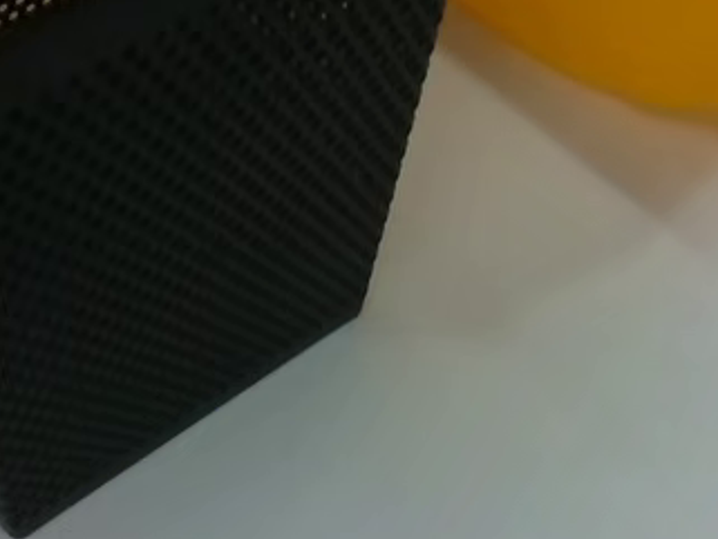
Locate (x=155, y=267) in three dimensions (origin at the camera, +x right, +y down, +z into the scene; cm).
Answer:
(-2.6, 0.0, 17.1)

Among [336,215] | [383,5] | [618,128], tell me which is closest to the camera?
[383,5]

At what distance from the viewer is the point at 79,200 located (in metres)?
0.15

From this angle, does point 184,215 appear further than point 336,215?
No

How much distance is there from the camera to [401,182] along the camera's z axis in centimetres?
25.4

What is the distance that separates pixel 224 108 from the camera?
0.15m

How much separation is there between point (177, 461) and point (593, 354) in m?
0.08

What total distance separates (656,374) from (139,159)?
0.12 m

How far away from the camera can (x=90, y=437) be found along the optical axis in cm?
19.7

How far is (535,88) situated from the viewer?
270mm

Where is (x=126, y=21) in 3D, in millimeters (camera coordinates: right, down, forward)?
(-22, -23, 128)

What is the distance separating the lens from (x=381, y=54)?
168 millimetres

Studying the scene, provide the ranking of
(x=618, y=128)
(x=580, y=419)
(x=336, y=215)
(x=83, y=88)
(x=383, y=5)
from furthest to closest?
(x=618, y=128), (x=580, y=419), (x=336, y=215), (x=383, y=5), (x=83, y=88)

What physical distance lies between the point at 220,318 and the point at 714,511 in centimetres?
9.1

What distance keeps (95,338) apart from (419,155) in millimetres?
100

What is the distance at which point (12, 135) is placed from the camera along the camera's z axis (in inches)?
5.10

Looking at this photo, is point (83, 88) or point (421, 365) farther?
point (421, 365)

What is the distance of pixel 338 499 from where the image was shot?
21.9 centimetres

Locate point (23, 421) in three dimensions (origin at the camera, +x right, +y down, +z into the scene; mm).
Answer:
(-44, 20, 179)

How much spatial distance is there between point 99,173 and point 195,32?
0.02 metres

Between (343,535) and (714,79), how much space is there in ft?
0.33

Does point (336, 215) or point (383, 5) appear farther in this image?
point (336, 215)

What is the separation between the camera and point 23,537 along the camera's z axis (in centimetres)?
20.9
